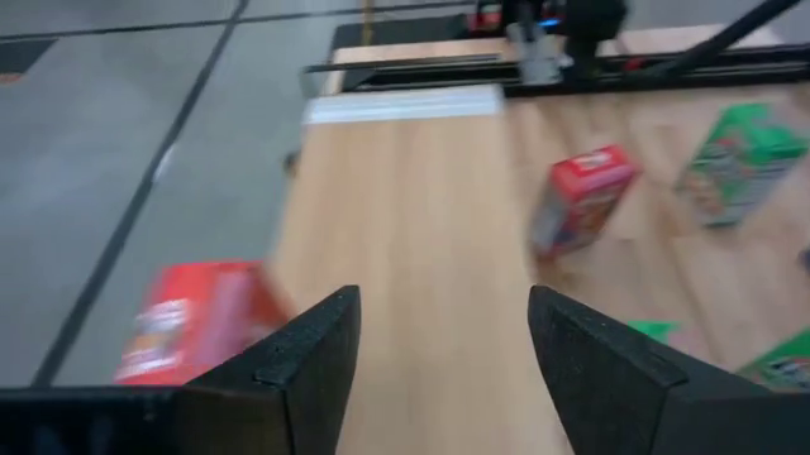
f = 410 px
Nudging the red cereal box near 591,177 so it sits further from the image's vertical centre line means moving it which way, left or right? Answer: right
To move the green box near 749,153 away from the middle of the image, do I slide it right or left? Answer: right
